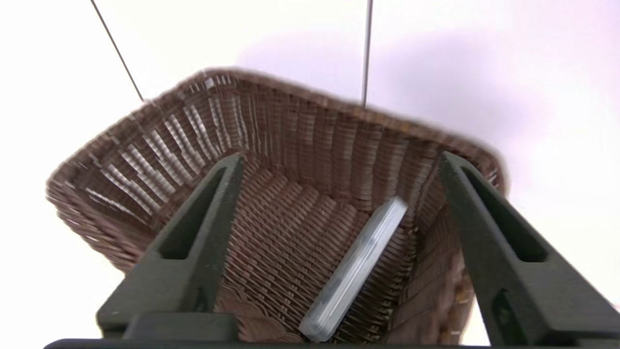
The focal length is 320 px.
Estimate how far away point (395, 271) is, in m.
0.262
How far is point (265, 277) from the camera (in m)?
0.269
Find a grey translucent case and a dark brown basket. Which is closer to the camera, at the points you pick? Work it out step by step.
Grey translucent case: at (355, 271), depth ≈ 23.3 cm
Dark brown basket: at (290, 125), depth ≈ 31.4 cm
Comparison: 23.3 < 31.4
Closer: grey translucent case
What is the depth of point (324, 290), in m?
0.234
